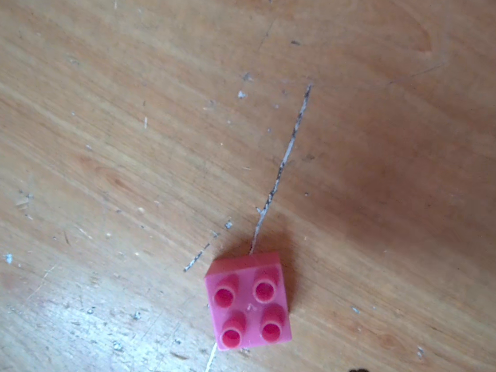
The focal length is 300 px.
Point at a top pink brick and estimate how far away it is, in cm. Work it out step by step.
Location: (246, 287)
Edge pixels: (209, 306), (286, 296)
Apparent size = √((286 - 209)² + (306 - 296)²) = 78 px
Real size ≈ 3.2 cm
Depth = focal length × real size / apparent size = 300 × 3.2 / 78 = 12.3 cm
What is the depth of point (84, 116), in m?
0.136
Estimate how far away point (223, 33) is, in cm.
12.9
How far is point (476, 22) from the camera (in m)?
0.125
